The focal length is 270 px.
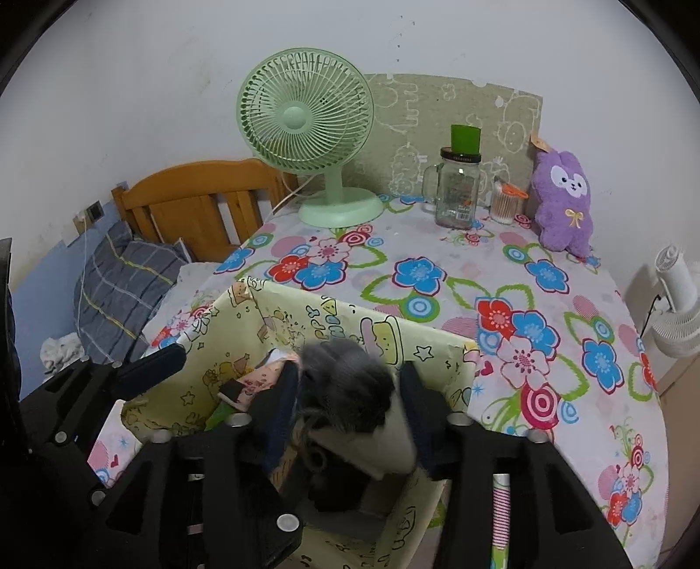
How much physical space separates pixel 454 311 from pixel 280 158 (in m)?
0.34

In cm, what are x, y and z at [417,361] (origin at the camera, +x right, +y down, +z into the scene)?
(4.8, 4.2, 17.8)

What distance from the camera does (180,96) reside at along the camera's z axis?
1.669 ft

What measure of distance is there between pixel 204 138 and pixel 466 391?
0.84 meters

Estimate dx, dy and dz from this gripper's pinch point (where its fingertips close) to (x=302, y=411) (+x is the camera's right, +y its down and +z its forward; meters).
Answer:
(-0.025, 0.022, 0.002)

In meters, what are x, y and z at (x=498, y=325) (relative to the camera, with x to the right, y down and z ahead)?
(0.178, 0.030, 0.284)

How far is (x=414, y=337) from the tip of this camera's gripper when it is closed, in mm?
60

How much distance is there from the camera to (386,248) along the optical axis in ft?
1.37

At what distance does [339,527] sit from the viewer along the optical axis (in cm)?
14.2

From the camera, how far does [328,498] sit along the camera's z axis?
0.15 m

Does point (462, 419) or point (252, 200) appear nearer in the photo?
point (462, 419)

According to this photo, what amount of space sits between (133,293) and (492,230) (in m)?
1.00

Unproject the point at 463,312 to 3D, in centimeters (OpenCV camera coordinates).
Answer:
(13.9, 1.5, 30.4)

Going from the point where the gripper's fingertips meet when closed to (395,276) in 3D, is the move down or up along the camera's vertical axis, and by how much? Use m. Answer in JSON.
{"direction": "up", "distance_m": 0.069}

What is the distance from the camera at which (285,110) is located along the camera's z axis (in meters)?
0.31

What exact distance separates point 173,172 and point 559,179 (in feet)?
3.39

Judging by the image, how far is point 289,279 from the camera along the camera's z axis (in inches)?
14.87

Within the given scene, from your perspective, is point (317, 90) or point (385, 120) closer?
point (317, 90)

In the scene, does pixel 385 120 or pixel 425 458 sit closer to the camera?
pixel 425 458

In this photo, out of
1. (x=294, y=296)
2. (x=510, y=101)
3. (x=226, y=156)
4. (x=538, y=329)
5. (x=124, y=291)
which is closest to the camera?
(x=294, y=296)

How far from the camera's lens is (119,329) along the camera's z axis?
0.62 metres

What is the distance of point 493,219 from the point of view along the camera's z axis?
0.48 metres

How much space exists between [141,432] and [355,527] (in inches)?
6.23

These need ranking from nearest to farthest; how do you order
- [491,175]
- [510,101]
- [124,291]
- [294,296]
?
1. [294,296]
2. [510,101]
3. [491,175]
4. [124,291]

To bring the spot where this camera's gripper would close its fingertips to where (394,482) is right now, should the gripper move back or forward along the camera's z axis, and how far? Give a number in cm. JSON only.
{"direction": "forward", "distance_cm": 2.5}

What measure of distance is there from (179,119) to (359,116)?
2.128 feet

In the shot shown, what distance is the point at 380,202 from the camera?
1.712ft
